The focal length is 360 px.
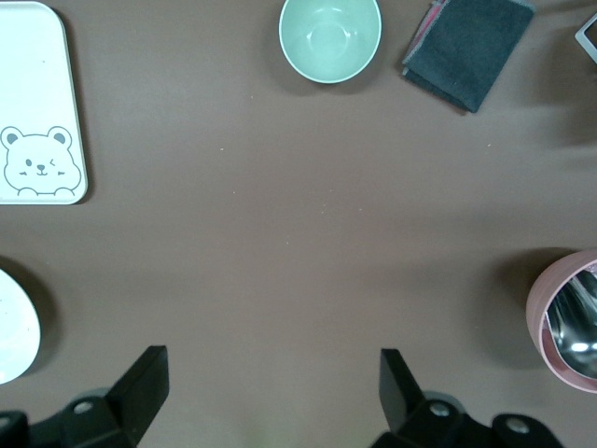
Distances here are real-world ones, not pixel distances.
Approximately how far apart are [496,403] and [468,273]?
237 millimetres

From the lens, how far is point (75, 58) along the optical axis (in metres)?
0.491

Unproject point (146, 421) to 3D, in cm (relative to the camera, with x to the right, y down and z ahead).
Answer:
(-5.6, 7.1, 13.0)

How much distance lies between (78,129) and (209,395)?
464 mm

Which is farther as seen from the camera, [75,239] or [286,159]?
[75,239]

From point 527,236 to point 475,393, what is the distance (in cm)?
26.9

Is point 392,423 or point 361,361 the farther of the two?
point 361,361

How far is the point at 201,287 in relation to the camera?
0.561 m

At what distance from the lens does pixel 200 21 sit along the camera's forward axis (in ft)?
1.553

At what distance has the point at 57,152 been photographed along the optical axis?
519 millimetres

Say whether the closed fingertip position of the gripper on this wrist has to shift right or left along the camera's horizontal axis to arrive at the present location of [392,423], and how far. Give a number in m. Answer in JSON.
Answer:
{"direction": "right", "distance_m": 0.043}

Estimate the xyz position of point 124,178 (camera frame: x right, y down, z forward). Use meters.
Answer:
(-0.258, -0.068, 0.526)

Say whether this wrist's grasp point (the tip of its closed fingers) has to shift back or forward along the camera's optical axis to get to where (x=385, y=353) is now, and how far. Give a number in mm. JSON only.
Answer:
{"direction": "back", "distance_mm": 20}

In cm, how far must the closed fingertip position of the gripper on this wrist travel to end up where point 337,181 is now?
37.6

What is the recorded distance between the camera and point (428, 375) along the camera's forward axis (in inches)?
22.81

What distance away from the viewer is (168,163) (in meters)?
0.518

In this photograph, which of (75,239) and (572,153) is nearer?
(572,153)

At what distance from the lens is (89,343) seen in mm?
593

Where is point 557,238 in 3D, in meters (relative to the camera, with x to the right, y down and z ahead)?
(0.372, 0.019, 0.519)

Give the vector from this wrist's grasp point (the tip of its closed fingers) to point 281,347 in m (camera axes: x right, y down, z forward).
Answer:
(-0.021, 0.136, 0.415)

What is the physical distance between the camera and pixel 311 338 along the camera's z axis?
22.56 inches

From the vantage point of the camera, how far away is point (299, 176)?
0.515m

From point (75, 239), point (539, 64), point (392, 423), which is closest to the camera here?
point (392, 423)

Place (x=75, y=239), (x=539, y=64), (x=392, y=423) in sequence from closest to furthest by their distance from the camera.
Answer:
(x=392, y=423) → (x=539, y=64) → (x=75, y=239)

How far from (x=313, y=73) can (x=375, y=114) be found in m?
0.101

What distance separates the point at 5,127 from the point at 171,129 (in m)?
0.242

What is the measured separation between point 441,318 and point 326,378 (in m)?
0.207
